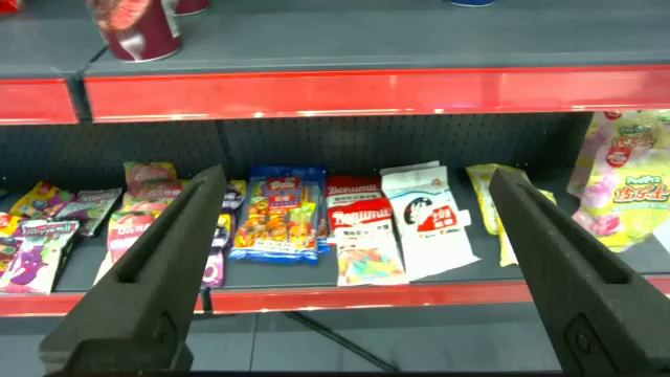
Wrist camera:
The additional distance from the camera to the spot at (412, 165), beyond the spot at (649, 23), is 411 mm.
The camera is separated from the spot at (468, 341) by 937 mm.
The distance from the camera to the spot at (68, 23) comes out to 407 mm.
